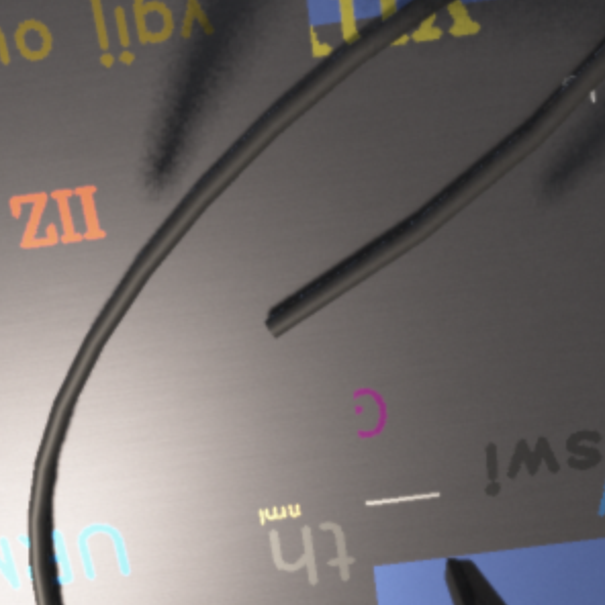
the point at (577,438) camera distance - 21 cm.
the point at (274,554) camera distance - 22 cm.
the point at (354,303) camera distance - 20 cm.
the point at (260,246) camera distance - 19 cm.
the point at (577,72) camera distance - 18 cm.
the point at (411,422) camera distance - 21 cm.
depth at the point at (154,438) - 21 cm.
